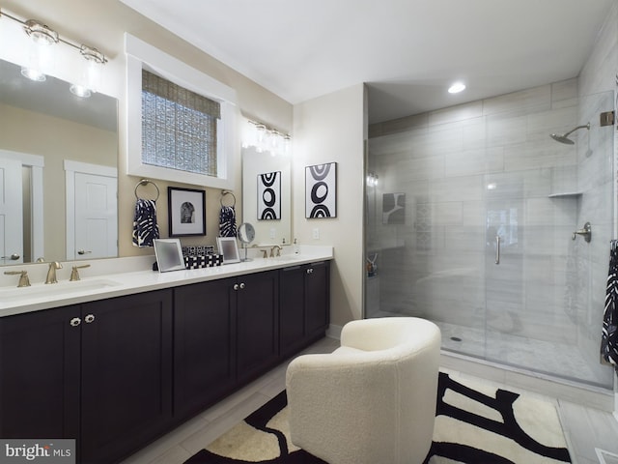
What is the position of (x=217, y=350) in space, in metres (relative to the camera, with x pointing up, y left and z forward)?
(-0.75, 0.58, 1.72)

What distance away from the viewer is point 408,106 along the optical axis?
3.27 m

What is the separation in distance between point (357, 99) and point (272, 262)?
6.07ft

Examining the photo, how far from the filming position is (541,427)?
1615 millimetres

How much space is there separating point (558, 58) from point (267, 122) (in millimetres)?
2637

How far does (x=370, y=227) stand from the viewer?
2.96 meters

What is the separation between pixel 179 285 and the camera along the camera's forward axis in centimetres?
150

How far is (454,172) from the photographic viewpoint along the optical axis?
321 cm

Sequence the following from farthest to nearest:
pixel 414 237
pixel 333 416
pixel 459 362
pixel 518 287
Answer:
pixel 414 237
pixel 518 287
pixel 459 362
pixel 333 416

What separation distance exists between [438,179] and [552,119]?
114 centimetres

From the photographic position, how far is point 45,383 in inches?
41.9

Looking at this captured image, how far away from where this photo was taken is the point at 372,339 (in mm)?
1564

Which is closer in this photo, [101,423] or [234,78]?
[101,423]

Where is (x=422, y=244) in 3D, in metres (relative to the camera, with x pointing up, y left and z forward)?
(-0.15, -1.44, 3.43)

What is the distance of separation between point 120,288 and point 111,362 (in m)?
0.33

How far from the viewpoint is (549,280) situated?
270 cm

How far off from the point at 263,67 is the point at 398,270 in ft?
9.03

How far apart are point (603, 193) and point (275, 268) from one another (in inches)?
97.9

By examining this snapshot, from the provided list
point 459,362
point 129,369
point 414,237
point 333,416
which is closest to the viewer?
point 333,416

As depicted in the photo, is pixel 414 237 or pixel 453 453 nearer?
pixel 453 453

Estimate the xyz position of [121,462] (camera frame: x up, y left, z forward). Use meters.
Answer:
(-1.15, 0.94, 1.34)

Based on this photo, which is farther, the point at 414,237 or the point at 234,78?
the point at 414,237

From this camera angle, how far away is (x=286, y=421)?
1647 millimetres
